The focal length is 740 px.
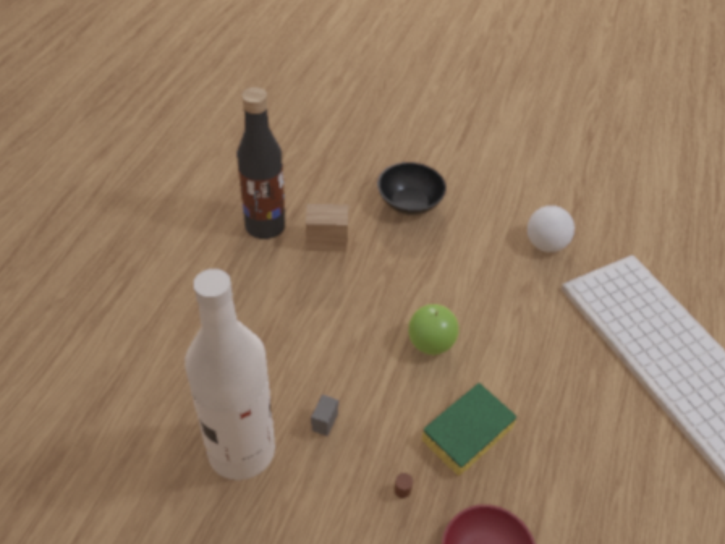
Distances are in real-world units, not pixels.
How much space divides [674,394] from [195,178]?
750 mm

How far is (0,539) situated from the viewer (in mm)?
793

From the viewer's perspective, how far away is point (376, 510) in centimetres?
82.4

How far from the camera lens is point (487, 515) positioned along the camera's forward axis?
2.656 ft

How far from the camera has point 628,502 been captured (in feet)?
2.752

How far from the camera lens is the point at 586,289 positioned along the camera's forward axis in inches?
40.15

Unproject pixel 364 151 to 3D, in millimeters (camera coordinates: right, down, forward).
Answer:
(4, -197, 1213)

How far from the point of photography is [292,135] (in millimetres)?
1231

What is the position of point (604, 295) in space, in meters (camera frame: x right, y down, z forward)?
(0.334, 0.032, 1.013)

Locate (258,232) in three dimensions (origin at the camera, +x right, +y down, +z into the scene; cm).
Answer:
(-14.9, -5.7, 106.8)

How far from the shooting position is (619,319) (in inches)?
38.86

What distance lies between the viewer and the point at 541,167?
3.957 ft

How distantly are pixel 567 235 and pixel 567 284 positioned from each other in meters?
0.070

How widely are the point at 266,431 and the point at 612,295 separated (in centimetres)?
51.5

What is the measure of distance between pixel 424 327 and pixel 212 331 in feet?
1.086

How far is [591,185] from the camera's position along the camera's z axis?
1183 millimetres
